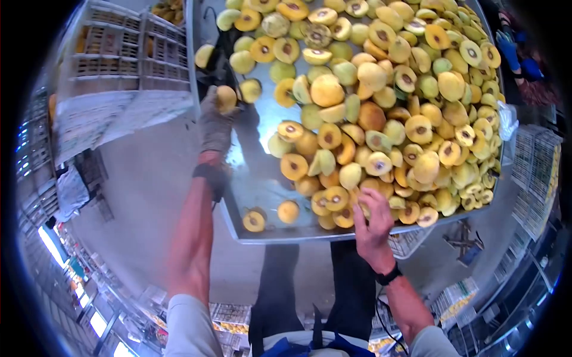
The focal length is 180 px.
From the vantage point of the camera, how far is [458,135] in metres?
0.317

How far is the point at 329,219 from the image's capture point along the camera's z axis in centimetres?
53.8

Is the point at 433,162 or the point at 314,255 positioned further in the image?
the point at 314,255

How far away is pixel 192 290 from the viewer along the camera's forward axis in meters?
0.215

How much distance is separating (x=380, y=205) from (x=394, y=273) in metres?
0.156

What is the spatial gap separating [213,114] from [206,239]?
0.810 ft

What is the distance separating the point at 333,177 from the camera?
478 millimetres

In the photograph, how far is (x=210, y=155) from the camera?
33.4 centimetres

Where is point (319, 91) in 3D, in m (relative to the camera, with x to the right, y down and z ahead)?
(0.056, -0.202, 0.365)

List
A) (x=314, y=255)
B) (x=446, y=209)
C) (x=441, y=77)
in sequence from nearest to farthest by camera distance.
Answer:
1. (x=441, y=77)
2. (x=446, y=209)
3. (x=314, y=255)

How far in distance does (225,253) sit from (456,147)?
5.826ft

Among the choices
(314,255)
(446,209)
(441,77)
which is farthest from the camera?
(314,255)

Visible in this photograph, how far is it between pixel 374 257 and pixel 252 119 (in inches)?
18.28

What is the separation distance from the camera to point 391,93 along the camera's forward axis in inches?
13.42

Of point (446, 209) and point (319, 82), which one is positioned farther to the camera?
point (446, 209)

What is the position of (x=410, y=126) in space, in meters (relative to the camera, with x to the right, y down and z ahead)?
(0.283, -0.141, 0.367)

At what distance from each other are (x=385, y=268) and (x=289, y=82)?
469mm

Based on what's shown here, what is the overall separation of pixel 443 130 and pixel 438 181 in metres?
0.150

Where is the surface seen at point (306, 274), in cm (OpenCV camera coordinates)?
(9.5, 70.2, 127.4)

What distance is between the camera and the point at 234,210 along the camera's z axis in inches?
23.61

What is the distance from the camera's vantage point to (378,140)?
1.256 ft

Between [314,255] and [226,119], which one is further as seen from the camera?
[314,255]

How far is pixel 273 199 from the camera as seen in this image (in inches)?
22.56
